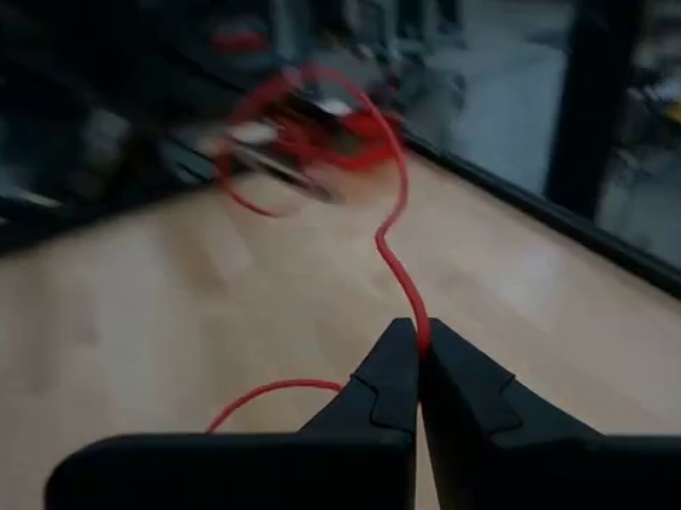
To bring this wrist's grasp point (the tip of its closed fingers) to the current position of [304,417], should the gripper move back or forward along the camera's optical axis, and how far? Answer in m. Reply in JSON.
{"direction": "forward", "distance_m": 0.257}

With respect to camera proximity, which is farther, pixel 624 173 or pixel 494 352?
pixel 624 173

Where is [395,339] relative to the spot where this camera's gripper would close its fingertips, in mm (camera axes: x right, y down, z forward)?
(-8, -3, -19)

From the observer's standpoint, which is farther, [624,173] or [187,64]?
[624,173]

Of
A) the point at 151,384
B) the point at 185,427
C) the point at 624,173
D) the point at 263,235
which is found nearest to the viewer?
the point at 185,427

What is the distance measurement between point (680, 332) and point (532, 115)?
2.71 m

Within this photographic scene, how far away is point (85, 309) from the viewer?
0.51 m

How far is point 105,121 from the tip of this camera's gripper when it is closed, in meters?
0.25

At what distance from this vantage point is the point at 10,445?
38.1 centimetres

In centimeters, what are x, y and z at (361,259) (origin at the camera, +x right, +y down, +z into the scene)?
(2.4, 0.6, 51.7)

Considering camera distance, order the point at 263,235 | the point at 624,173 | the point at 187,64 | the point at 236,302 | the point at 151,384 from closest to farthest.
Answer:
the point at 187,64 < the point at 151,384 < the point at 236,302 < the point at 263,235 < the point at 624,173

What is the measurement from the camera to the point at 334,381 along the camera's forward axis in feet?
1.27

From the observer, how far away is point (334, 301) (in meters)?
0.47

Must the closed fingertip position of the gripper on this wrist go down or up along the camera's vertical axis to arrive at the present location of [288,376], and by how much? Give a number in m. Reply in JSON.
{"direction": "down", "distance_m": 0.085}

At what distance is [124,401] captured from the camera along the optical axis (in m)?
0.40

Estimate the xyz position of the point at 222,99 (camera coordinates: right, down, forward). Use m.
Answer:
(-0.065, -0.085, 0.258)

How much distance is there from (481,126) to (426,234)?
241.7cm

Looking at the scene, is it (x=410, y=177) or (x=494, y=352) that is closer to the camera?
(x=494, y=352)

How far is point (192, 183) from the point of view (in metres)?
0.69

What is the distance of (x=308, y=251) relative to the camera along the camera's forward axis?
0.54 m

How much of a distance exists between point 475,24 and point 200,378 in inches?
191.89

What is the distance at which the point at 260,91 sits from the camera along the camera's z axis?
262mm

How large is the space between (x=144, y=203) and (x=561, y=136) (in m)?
0.86

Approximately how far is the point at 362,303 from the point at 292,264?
0.352 feet

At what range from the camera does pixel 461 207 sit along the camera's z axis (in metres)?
0.58

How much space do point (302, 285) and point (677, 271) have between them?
1.213ft

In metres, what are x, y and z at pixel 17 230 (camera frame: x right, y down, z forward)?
(-0.426, -0.033, 0.637)
